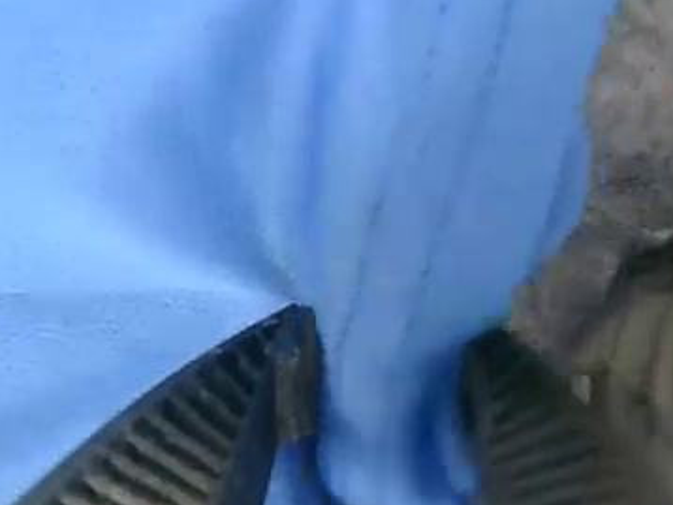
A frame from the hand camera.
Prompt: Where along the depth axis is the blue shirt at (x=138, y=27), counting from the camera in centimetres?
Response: ~12.1 centimeters

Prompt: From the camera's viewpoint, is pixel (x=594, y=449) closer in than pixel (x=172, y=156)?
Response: yes

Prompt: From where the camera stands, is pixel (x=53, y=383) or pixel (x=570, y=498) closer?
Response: pixel (x=570, y=498)

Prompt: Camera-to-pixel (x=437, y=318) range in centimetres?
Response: ~12.1 centimeters

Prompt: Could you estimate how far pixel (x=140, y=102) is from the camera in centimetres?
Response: ~12.4 centimeters

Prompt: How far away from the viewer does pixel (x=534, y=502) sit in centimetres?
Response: ~9.2 centimeters

